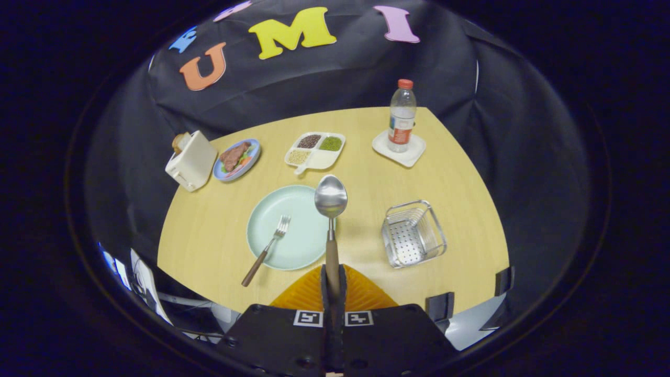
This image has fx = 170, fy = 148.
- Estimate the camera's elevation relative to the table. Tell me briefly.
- The camera is at 0.323 m.
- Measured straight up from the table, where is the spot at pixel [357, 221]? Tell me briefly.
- Its height is 0.000 m.
